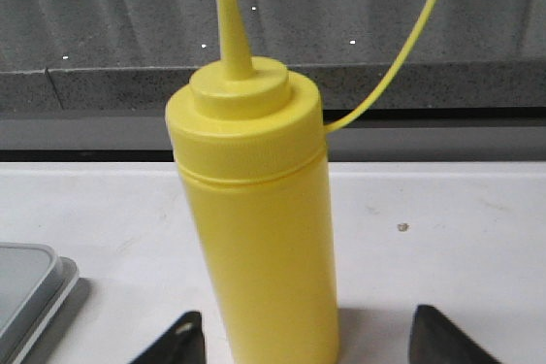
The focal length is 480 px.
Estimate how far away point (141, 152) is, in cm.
46.9
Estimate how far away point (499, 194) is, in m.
0.388
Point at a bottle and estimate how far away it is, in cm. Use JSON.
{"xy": [246, 131], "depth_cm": 16.4}
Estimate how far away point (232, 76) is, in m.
0.173
